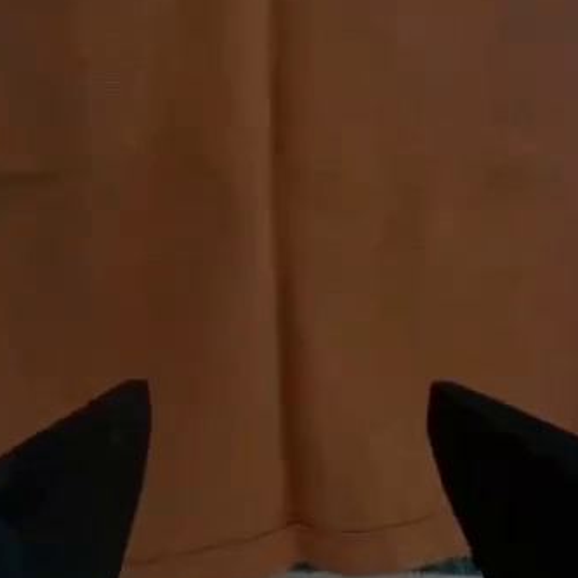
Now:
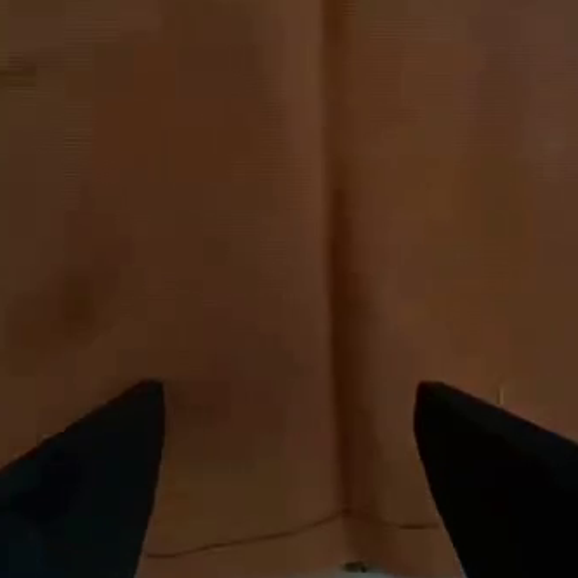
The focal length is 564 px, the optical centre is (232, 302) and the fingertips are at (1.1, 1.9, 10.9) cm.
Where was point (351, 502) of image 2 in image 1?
[298, 512]
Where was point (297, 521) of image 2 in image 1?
[254, 529]
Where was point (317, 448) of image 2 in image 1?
[268, 473]
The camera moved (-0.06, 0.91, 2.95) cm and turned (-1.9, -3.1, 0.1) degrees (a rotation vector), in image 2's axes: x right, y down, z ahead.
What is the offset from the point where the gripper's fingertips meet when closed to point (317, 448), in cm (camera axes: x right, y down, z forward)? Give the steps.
In image 1: (268, 473)
Lens distortion: small
With the camera's turn undone = (268, 473) rotated by (1.9, 3.1, -0.1) degrees = (299, 453)
Shift in x = 299 - 317 = -18 px
Pixels from centre = 299 - 232 = 67 px
Depth = (focal length * move right - pixels from centre * move ahead) / shift = (564 * (-0.06) - 67 * 2.95) / (-18) = (-33.84 - 197.65) / (-18) = -231.49 / (-18) = 12.9 cm
Right of the camera = (x - centre x) * depth / focal length = (317 - 232) * 12.9 / 564 = 1.9 cm
Down from the camera = (y - centre y) * depth / focal length = (448 - 302) * 12.9 / 564 = 3.3 cm
Offset = (right, down, depth) - fingertips = (1.9, 3.3, 12.9) - (1.1, 1.9, 10.9) = (0.8, 1.4, 2.0) cm
Between the fingers? no
